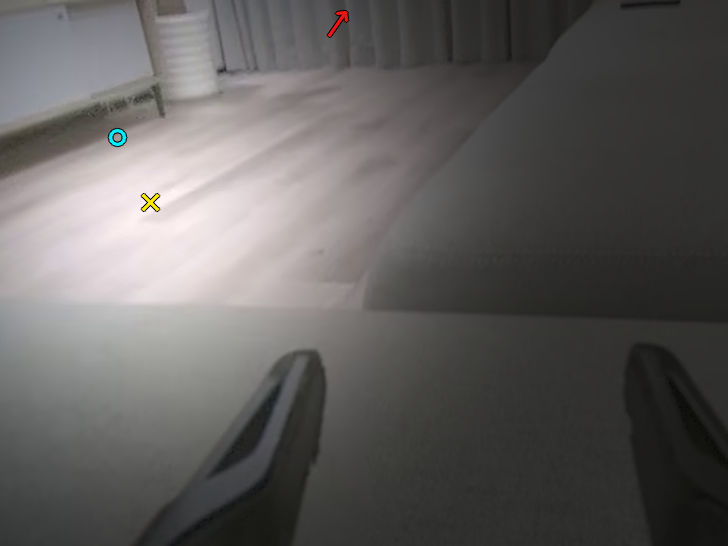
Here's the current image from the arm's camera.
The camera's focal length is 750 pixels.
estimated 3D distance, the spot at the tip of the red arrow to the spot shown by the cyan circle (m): 1.54
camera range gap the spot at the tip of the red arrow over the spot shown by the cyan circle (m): 0.97
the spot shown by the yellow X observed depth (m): 2.18
